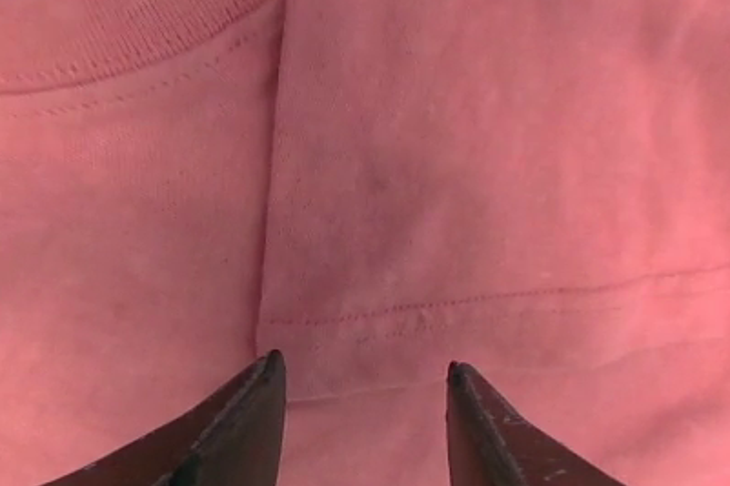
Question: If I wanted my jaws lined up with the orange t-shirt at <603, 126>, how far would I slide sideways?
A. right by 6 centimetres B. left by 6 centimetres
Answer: A

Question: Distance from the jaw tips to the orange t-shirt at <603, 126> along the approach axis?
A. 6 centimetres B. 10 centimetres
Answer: A

